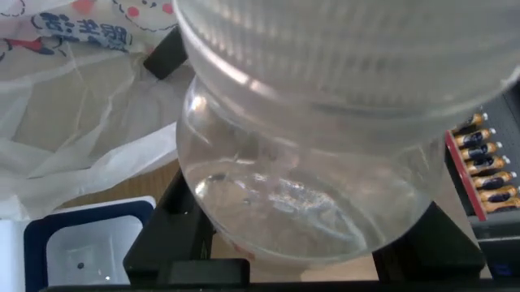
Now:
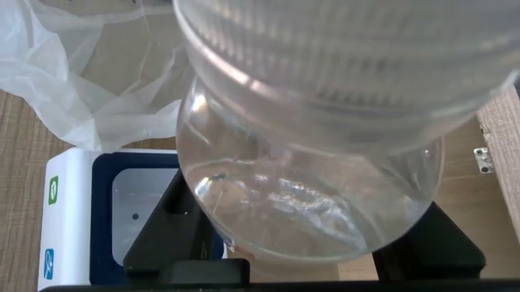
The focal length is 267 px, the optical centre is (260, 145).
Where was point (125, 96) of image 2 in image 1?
[62, 152]
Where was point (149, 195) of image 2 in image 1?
[87, 248]
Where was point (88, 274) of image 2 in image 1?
out of view
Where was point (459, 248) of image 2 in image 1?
on the gripper
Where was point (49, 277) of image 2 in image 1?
out of view
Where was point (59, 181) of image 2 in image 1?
out of view
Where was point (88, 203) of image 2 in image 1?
[22, 269]
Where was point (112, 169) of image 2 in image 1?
[45, 232]
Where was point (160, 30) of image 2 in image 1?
[95, 79]
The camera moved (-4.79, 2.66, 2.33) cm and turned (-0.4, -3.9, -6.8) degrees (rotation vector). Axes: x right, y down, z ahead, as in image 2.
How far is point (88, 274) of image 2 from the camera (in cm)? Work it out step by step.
Same point in image 1: out of view, so can't triangulate
Depth by eye ≈ 14.7 cm
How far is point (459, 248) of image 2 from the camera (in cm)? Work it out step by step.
Same point in image 1: it moves with the camera, so can't triangulate
Depth by eye ≈ 6.5 cm
